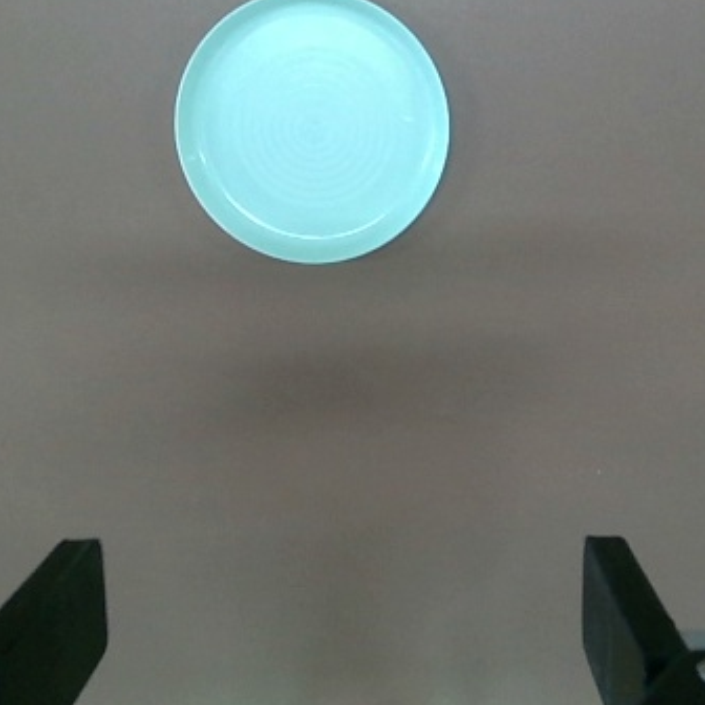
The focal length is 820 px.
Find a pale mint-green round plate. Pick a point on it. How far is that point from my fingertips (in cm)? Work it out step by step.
Where the fingertips would meet: at (345, 557), depth ≈ 16.4 cm
Pale mint-green round plate: at (313, 120), depth ≈ 56.3 cm
Forward = object depth - fingertip depth = 56.3 - 16.4 = 39.9 cm
Right of the fingertips ≈ -4.7 cm
Down from the fingertips ≈ -15.2 cm
Straight-line distance = sqrt(forward^2 + right^2 + down^2) = sqrt(39.9^2 + (-4.7)^2 + (-15.2)^2) = 43.0 cm
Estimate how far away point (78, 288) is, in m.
0.589
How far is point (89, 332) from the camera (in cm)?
59.8
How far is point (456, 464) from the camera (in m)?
0.629
